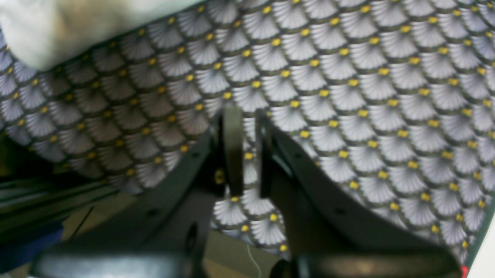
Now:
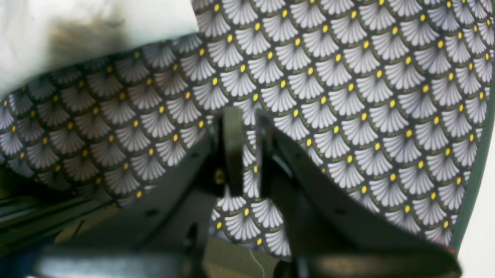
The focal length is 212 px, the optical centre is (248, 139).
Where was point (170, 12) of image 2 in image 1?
out of view
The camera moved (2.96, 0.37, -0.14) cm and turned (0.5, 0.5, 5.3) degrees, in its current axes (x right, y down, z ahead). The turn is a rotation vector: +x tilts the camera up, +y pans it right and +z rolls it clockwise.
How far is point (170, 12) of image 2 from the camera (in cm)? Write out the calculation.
Same point in image 1: out of view, so can't triangulate
Depth by eye ~ 16.0 cm
